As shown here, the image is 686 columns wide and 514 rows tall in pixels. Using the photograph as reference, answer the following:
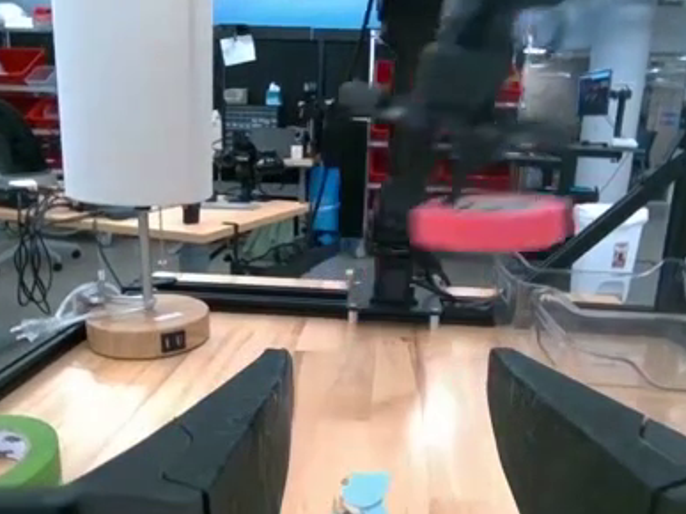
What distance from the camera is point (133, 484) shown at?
0.189 feet

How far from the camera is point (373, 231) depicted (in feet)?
2.468

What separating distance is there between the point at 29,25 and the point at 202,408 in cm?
557.0

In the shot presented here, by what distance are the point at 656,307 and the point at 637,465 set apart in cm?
77.4

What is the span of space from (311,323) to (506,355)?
662mm

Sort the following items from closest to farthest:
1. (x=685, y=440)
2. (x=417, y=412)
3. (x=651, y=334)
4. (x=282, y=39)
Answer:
(x=685, y=440) → (x=417, y=412) → (x=651, y=334) → (x=282, y=39)

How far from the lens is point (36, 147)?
3.748 m

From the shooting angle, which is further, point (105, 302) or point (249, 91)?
point (249, 91)

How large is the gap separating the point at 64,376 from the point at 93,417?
0.101 m

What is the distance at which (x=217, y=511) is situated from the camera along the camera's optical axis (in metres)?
0.060

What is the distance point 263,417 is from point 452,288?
812 mm

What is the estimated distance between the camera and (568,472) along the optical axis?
0.249ft

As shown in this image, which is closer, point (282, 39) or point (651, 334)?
point (651, 334)

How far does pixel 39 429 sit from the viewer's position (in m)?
0.431

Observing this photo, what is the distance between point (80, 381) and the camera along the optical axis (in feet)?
1.854

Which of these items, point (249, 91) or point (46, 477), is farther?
point (249, 91)

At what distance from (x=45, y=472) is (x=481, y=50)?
430 millimetres

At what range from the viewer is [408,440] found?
480 mm

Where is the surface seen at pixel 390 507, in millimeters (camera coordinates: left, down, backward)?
(-33, 175, -393)

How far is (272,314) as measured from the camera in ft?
2.569

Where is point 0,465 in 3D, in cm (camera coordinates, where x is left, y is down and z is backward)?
(25.9, 15.8, -42.5)

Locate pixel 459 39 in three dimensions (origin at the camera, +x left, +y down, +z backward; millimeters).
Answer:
(-86, -159, -425)

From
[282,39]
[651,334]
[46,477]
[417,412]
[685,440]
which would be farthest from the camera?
[282,39]
